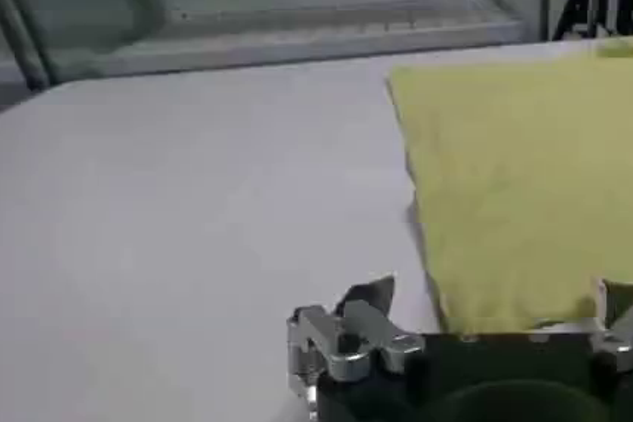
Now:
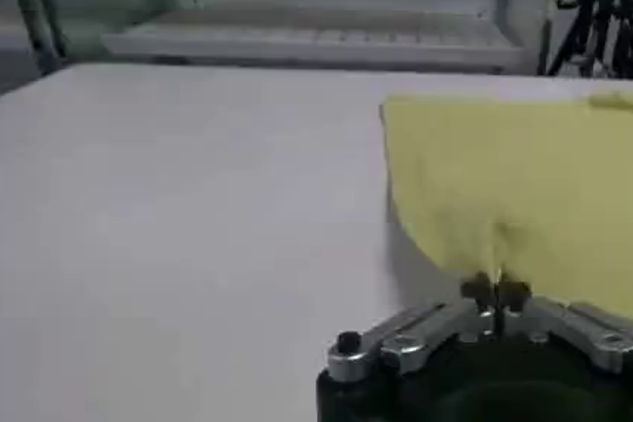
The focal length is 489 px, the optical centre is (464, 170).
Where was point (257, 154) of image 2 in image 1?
[253, 149]
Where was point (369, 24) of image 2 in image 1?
[363, 17]
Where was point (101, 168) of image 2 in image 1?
[89, 182]
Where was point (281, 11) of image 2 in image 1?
[272, 15]
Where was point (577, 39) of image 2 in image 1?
[577, 6]
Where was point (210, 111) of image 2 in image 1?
[202, 113]
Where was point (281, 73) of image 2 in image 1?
[274, 69]
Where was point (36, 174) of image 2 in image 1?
[20, 195]
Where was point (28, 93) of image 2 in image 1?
[14, 117]
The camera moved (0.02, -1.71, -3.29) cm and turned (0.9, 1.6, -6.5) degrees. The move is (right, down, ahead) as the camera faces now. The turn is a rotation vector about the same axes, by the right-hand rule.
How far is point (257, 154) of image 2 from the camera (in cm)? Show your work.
Same point in image 1: (253, 149)
Lens distortion: small
Without the rotation = (253, 149) rotated by (-0.9, -1.6, 6.5) degrees = (240, 132)
Disparity in y = 132 - 154 = -22 px
Pixels from centre = 132 - 170 = -38 px
Depth = (focal length · move down - pixels from centre · move ahead) / disparity = (489 · (-1.71) - (-38) · (-3.29)) / (-22) = (-836.19 - 125.02) / (-22) = -961.21 / (-22) = 43.7 cm
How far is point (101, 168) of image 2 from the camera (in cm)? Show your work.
Same point in image 1: (89, 182)
Lens distortion: small
Without the rotation = (89, 182) rotated by (-0.9, -1.6, 6.5) degrees = (68, 146)
Disparity in x = 68 - 101 = -33 px
Pixels from centre = 68 - 464 = -396 px
Depth = (focal length · move right - pixels from centre · move ahead) / disparity = (489 · 0.02 - (-396) · (-3.29)) / (-33) = (9.78 - 1302.84) / (-33) = -1293.06 / (-33) = 39.2 cm
